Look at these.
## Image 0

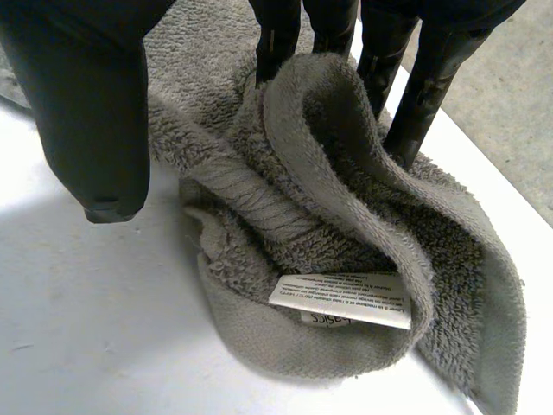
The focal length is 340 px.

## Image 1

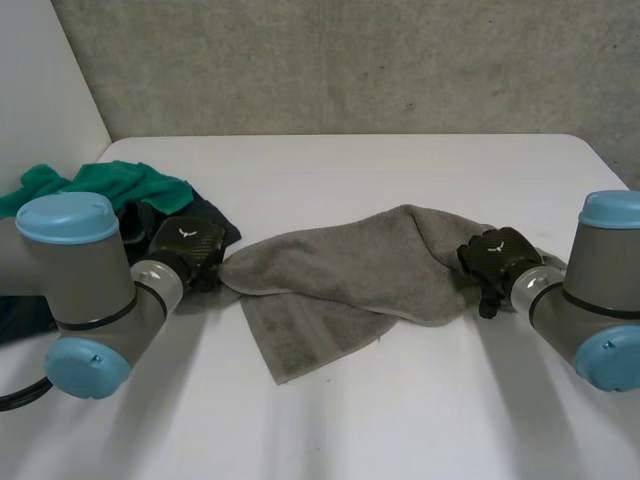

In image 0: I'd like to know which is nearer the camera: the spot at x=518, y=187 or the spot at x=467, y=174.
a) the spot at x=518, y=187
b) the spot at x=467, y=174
b)
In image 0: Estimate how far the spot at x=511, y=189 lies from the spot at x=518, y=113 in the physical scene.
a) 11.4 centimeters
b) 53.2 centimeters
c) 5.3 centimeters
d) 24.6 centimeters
a)
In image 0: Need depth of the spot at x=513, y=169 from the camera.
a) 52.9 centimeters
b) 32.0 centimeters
a)
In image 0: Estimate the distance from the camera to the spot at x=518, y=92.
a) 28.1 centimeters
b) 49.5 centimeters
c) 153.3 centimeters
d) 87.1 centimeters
b)
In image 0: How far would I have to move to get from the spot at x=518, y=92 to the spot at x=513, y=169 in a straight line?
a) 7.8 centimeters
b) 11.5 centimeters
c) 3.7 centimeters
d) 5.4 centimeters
b)
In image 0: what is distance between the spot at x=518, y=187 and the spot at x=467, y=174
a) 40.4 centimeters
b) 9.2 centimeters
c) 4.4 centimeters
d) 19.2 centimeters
d)
